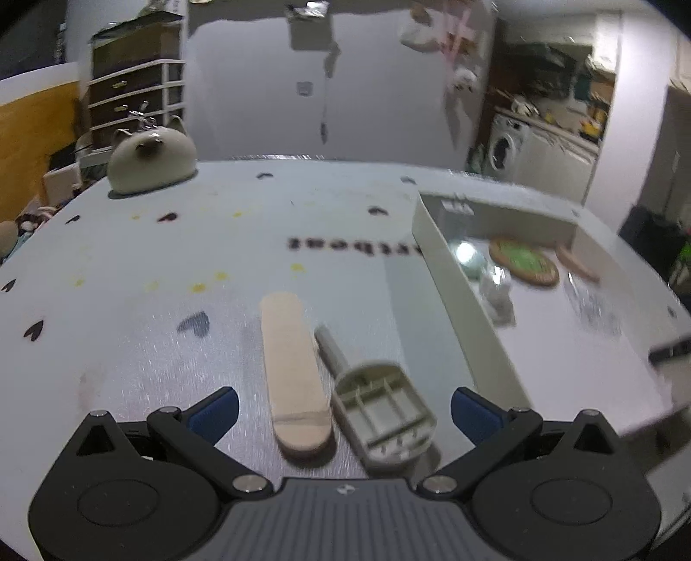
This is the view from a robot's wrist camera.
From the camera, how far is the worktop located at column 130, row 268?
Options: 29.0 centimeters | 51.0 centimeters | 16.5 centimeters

29.0 centimeters

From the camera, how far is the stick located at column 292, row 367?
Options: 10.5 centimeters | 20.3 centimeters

20.3 centimeters

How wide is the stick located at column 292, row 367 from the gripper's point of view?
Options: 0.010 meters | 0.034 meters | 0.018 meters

0.034 meters

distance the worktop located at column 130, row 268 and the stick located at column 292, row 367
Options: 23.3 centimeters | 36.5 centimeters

23.3 centimeters

